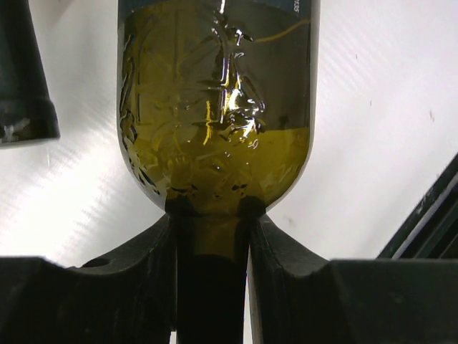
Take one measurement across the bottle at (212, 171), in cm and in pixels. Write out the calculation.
Actual size ≈ 6.4 cm
Edge pixels: (132, 171), (301, 171)
Size in pixels = 301 − 132 = 169 px
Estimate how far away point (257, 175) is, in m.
0.095
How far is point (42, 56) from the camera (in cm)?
15.3
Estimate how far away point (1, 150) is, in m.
0.156
